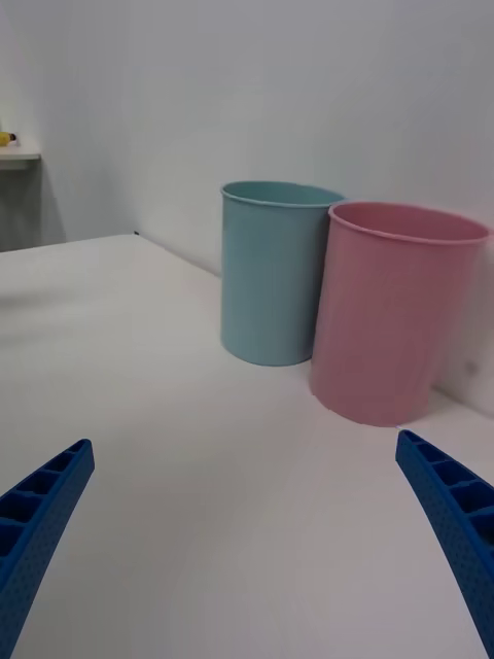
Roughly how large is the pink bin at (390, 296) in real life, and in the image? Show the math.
Actual size ≈ 26.4 cm
Opposite edges: (385, 425), (410, 206)
Size in pixels = √((410 - 385)² + (425 - 206)²) = 220 px
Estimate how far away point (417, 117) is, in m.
0.466
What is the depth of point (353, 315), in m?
0.424
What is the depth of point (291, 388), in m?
0.519
